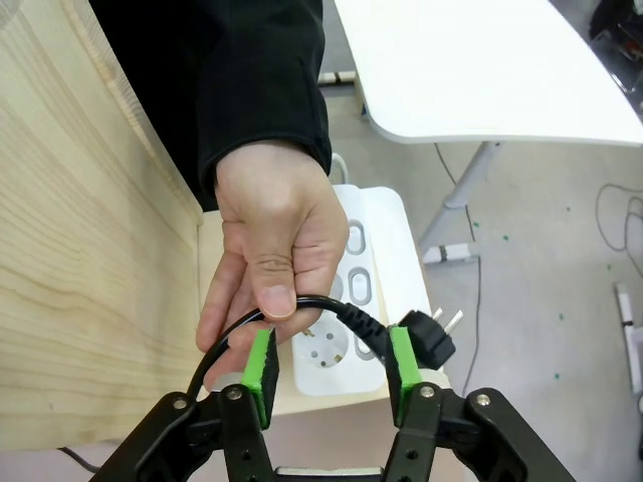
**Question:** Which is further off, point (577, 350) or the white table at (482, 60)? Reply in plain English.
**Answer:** Ranking point (577, 350) and the white table at (482, 60) by depth, the farther comes out as point (577, 350).

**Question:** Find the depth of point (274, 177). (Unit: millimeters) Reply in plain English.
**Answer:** Point (274, 177) has a depth from the camera of 171 millimeters.

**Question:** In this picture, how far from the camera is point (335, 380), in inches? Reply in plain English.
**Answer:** From the lens, point (335, 380) is about 10.0 inches away.

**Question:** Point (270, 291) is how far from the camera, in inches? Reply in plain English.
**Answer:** Point (270, 291) lies at roughly 6.4 inches from the camera.

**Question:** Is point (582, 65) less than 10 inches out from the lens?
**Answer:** nope

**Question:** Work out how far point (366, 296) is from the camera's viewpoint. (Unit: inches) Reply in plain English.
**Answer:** Seen from the camera, point (366, 296) lies at a depth of 11.0 inches.

